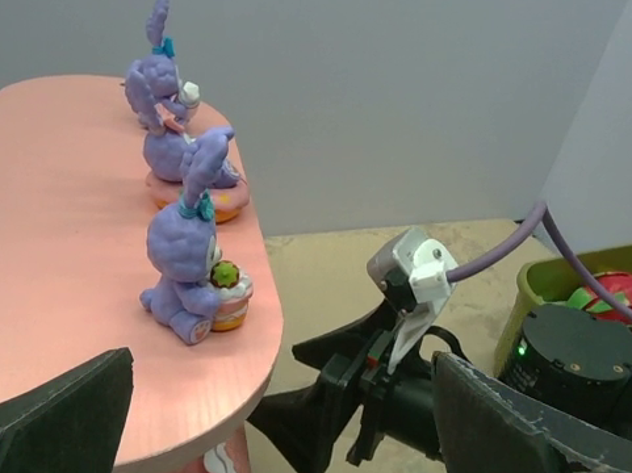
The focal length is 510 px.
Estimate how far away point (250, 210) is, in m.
0.326
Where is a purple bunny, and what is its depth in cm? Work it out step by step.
Position in the image: (184, 251)
Edges: (149, 231), (215, 236)
Span in pixels = √((215 - 149)² + (236 - 231)²) = 66 px
True span ≈ 2.7 cm
Depth = focal length × true span / span in pixels = 510 × 2.7 / 66 = 20.9 cm
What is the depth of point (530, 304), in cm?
63.0
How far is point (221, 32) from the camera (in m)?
0.714
